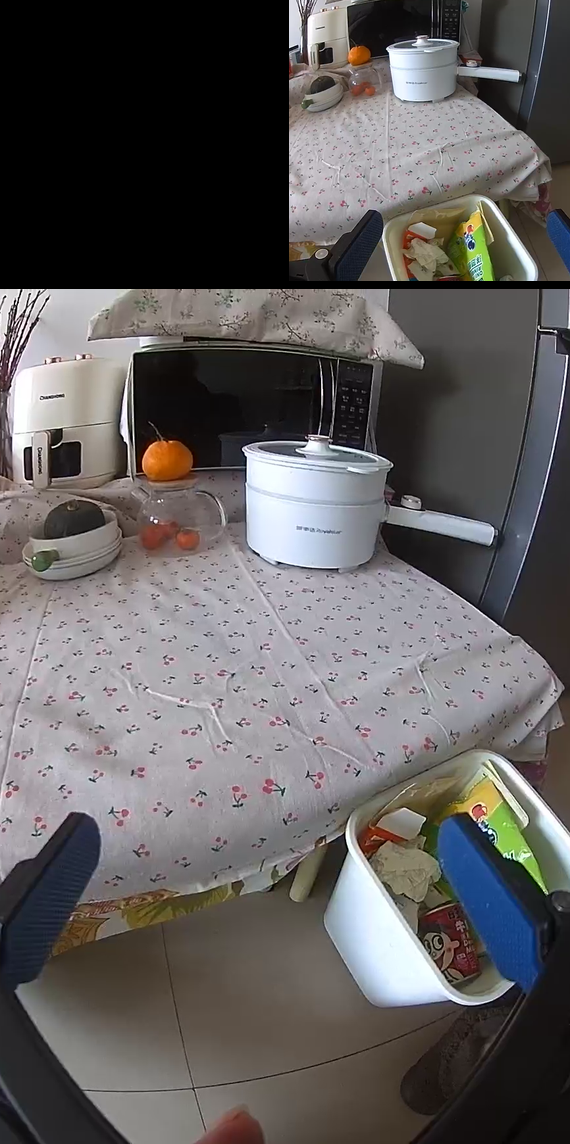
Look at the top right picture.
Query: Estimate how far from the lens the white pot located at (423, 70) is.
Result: About 0.547 m
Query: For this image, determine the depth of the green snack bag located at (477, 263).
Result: About 0.284 m
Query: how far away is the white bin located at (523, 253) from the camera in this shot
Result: About 0.267 m
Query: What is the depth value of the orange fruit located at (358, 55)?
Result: About 0.622 m
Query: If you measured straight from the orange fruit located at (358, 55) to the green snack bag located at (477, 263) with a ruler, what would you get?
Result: About 0.695 m
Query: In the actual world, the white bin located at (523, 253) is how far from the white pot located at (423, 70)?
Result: About 0.514 m
